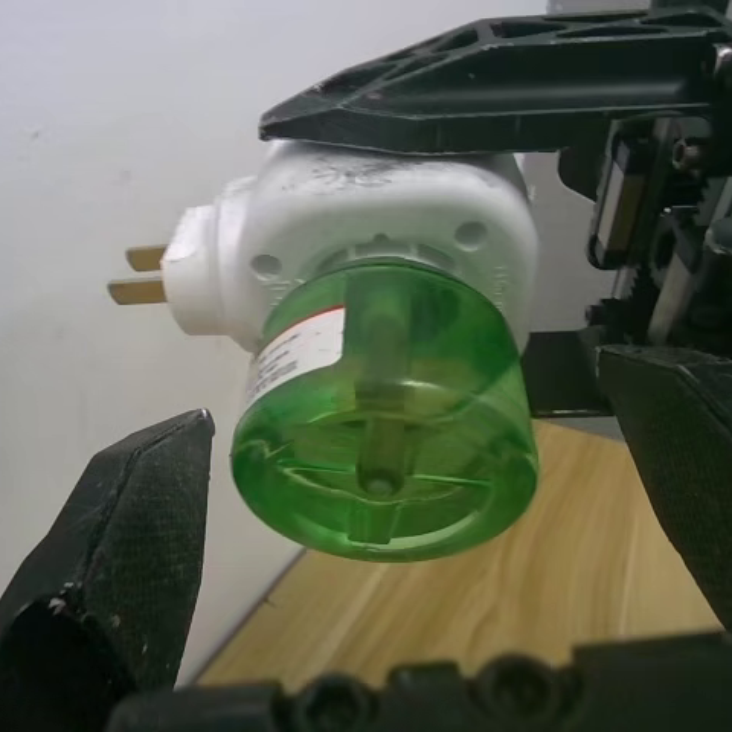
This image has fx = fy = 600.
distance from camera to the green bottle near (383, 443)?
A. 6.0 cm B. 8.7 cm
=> B.
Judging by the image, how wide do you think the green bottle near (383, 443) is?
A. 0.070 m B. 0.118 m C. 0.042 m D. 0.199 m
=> C.
